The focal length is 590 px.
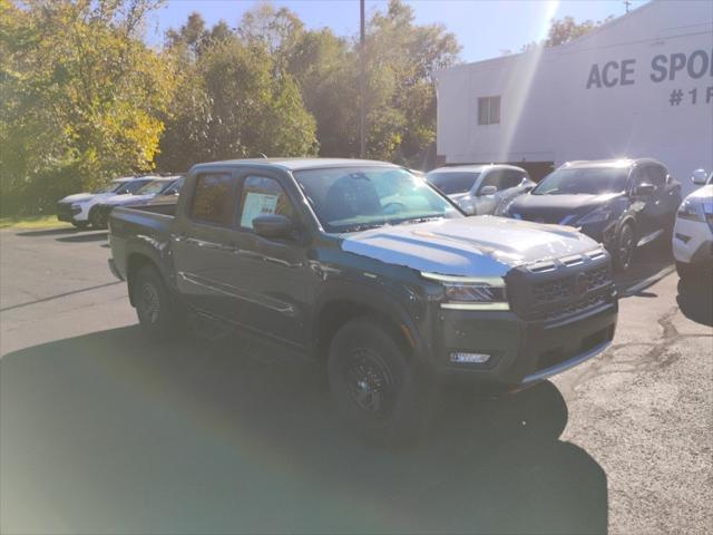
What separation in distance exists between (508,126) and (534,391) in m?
19.4

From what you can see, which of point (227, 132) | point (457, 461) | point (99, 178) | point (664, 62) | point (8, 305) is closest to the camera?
point (457, 461)

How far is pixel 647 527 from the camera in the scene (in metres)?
2.92

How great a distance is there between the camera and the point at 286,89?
2930 centimetres

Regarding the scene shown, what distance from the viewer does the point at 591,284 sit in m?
3.81

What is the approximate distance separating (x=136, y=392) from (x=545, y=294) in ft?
10.8

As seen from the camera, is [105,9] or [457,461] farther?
[105,9]

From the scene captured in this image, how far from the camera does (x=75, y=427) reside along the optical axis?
13.7 ft

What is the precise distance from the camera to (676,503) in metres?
3.12

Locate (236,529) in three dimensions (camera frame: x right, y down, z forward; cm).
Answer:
(-61, 133, 301)

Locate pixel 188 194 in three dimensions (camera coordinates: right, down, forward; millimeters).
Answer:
(-1519, -661, 5379)

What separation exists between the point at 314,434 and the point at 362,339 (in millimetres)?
810

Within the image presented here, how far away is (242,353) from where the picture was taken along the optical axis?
5672mm

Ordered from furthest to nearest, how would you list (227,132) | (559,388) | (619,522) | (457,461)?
(227,132) → (559,388) → (457,461) → (619,522)

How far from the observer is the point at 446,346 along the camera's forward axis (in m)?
3.32

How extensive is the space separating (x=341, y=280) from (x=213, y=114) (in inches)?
1036

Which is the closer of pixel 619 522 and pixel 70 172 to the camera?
pixel 619 522

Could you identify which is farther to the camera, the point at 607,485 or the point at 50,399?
the point at 50,399

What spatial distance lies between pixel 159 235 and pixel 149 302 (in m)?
0.82

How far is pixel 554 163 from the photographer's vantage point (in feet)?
70.3

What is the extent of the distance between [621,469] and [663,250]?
892 centimetres

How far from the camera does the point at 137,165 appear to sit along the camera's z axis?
78.3 feet

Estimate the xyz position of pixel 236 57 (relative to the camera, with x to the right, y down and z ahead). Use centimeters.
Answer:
(-576, -1010, 2856)
